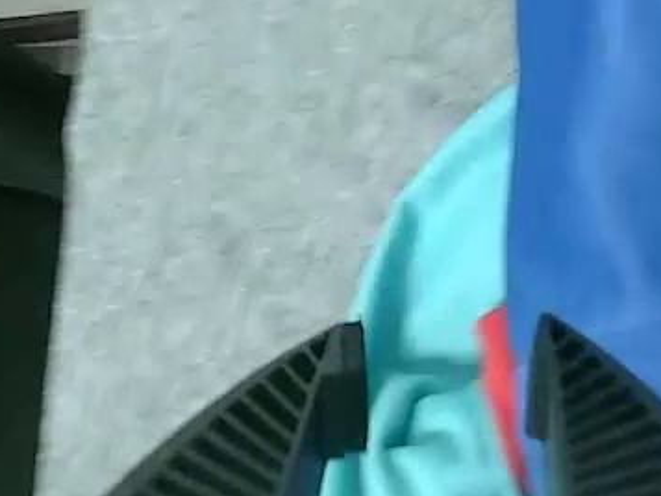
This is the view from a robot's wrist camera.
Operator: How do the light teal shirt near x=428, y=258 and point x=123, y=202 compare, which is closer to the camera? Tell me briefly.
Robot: Should be the light teal shirt near x=428, y=258.
